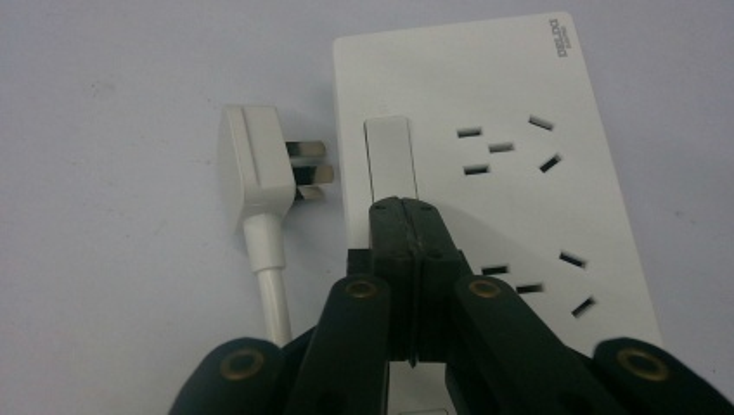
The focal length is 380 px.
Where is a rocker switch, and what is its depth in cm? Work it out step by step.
Location: (390, 159)
Endpoints: (369, 160), (411, 156)
Span in pixels = sqrt((411 - 369)^2 + (160 - 156)^2) = 42 px
Actual span ≈ 1.3 cm
Depth = focal length * actual span / span in pixels = 380 * 1.3 / 42 = 11.8 cm
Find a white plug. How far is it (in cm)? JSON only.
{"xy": [255, 170], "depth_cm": 11.0}
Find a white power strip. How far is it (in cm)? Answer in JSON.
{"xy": [483, 173], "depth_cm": 11.7}
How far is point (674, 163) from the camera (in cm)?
14.0
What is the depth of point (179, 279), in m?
0.139
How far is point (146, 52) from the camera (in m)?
0.164
